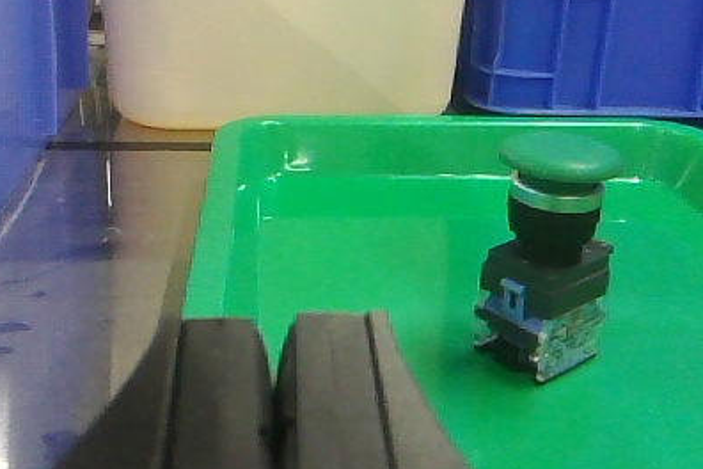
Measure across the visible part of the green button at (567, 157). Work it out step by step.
Real span ≈ 3.7 cm
Edge pixels: (501, 157), (620, 157)
Apparent span = 620 - 501 = 119 px
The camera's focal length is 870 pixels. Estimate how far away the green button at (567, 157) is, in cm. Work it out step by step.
Distance from the camera = focal length · real span / apparent span = 870 · 3.7 / 119 = 27.1 cm
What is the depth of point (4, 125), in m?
0.420
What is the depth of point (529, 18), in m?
0.551
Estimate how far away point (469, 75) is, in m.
0.588
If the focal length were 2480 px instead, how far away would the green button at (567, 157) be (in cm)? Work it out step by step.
Distance from the camera = focal length · real span / apparent span = 2480 · 3.7 / 119 = 77.1 cm
